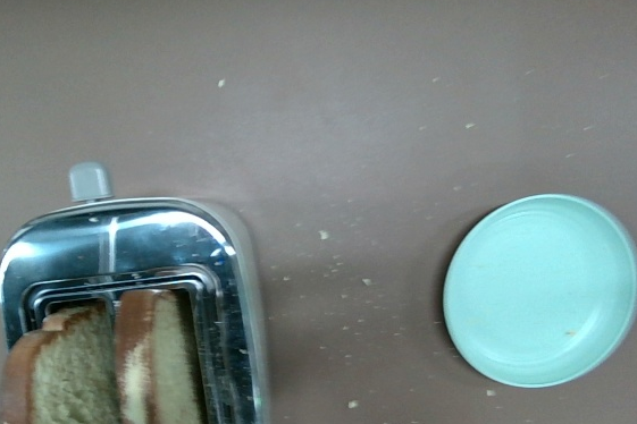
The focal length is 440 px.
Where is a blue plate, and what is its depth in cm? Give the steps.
Position in the image: (543, 288)
Edge pixels: (542, 195), (542, 386)
Span in pixels = 386 - 195 = 191 px
True span: about 19.9 cm
Depth = focal length * true span / span in pixels = 440 * 19.9 / 191 = 45.8 cm
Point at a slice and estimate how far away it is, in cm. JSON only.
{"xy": [157, 362], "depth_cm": 24.5}
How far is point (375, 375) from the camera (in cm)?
46.9
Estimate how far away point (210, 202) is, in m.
0.43
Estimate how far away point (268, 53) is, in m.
0.42
